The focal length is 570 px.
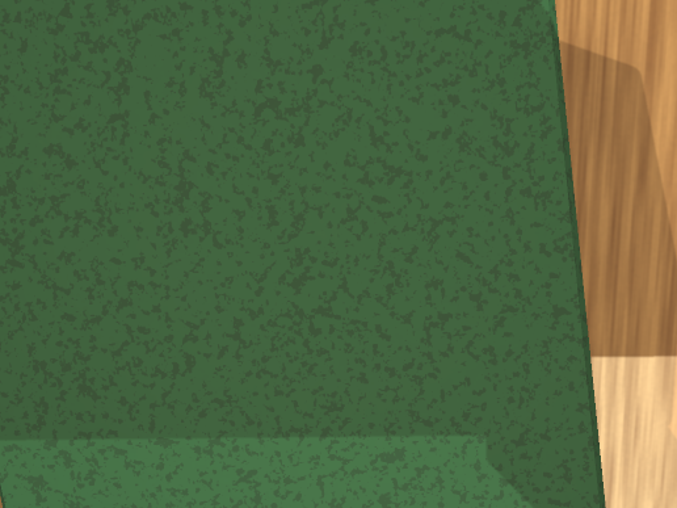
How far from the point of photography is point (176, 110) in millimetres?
53

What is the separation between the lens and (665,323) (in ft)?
0.29

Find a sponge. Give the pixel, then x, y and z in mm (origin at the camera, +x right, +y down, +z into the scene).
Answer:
[268,272], at (-7, 2, 54)

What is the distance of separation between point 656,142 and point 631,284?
0.02 m

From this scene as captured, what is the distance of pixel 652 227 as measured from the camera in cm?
8.6

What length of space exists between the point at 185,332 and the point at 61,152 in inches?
0.81

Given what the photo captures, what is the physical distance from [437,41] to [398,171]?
0.48 inches

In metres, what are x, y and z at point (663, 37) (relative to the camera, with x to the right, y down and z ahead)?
(0.047, -0.031, 0.084)

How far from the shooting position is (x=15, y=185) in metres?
0.05

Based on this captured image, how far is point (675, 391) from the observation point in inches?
3.47

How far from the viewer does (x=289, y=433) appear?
0.182ft

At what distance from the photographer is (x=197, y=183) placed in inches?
2.11

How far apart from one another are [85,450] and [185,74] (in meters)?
0.04

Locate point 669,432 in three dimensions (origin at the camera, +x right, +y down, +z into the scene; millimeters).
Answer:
(51, 28, 88)

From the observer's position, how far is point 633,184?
8.6 cm
